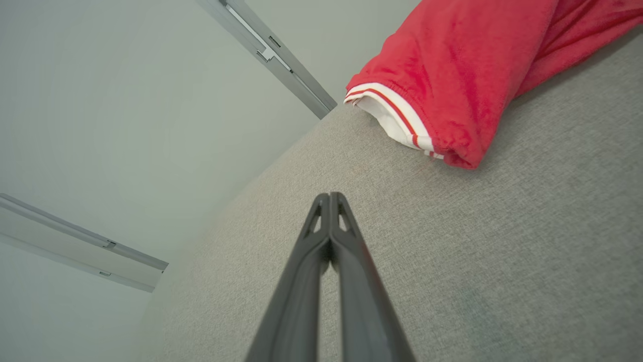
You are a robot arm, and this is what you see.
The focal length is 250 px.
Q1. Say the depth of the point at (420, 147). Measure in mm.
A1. Approximately 171 mm

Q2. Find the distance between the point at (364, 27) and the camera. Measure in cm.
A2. Approximately 61.5 cm

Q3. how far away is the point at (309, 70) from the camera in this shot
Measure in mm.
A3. Approximately 665 mm

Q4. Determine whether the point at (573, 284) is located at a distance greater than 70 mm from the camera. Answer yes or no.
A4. Yes

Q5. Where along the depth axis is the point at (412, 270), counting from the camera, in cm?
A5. Approximately 16.9 cm

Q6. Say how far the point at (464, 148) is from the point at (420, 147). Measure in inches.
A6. Approximately 1.1 in

